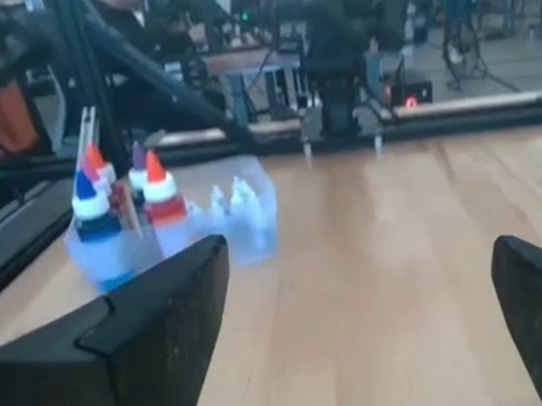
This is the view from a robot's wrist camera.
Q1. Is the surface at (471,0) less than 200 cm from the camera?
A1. no

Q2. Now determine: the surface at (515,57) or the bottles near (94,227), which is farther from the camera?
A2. surface at (515,57)

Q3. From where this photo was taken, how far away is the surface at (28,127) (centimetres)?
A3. 315.8

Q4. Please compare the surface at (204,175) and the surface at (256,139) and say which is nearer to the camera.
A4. surface at (204,175)

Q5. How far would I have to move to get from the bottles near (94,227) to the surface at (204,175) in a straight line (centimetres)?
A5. 14.9

